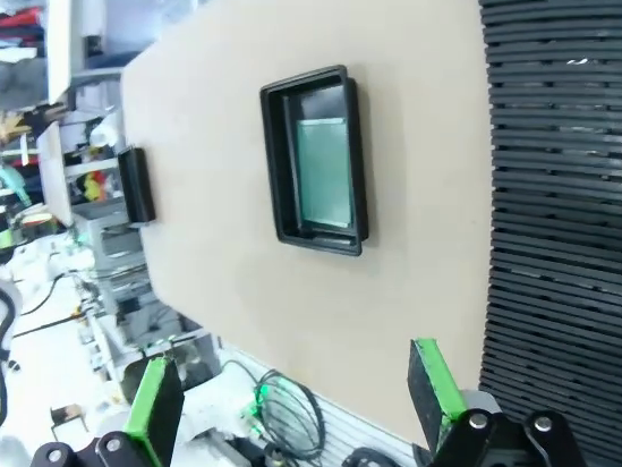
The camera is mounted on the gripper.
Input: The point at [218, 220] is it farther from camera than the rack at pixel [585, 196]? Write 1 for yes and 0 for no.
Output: 1
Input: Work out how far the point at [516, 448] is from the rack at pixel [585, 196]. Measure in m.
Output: They're about 0.23 meters apart.
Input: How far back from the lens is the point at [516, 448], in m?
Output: 0.08 meters or so.
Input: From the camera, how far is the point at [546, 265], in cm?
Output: About 27 centimeters.
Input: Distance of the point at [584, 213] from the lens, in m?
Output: About 0.24 meters.
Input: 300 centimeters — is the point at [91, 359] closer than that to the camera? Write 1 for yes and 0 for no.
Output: 1
